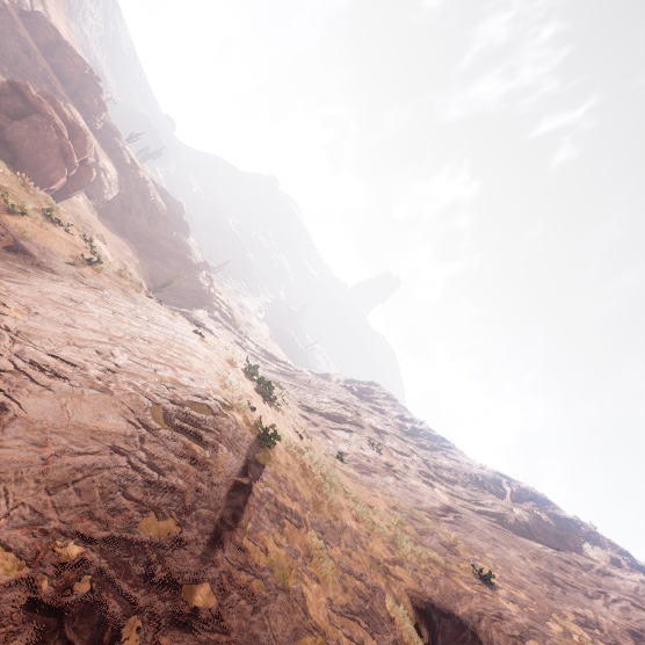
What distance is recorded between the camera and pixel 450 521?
19197 mm

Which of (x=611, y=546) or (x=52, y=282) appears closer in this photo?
(x=52, y=282)

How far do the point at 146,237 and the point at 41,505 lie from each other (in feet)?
191

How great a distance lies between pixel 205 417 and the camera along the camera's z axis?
7220 mm

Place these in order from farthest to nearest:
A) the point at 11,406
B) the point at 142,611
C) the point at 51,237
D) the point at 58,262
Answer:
the point at 51,237 > the point at 58,262 > the point at 11,406 > the point at 142,611

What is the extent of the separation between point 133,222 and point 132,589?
194 ft

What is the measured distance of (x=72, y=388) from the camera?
18.7 ft

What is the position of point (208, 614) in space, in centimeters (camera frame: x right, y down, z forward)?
(-146, 370, 476)

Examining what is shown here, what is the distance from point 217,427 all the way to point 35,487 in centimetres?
323

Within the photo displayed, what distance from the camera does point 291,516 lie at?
7532mm

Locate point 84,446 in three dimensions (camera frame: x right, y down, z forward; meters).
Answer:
(-3.30, 1.70, 5.09)

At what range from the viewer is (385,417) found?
151 feet

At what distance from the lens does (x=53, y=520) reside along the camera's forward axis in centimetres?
422

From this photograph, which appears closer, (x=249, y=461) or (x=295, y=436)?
(x=249, y=461)

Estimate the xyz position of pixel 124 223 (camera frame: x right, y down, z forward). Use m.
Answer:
(-28.69, -14.40, 52.88)

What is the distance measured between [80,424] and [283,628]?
4.17 m

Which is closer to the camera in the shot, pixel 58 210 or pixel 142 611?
pixel 142 611

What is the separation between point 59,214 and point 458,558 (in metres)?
22.8

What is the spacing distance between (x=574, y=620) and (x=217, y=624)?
52.2 ft

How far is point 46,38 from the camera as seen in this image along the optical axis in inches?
1726

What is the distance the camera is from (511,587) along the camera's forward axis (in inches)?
536

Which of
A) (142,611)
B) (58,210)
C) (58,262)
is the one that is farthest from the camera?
(58,210)

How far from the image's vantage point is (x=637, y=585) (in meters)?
22.8
